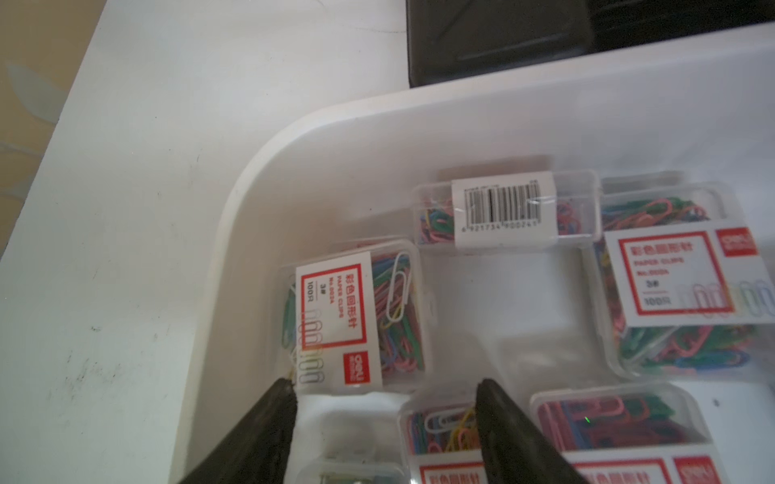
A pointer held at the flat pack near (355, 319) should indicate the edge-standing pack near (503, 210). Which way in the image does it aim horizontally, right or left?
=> Right.
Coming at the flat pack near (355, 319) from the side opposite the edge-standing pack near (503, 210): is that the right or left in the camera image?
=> Left.
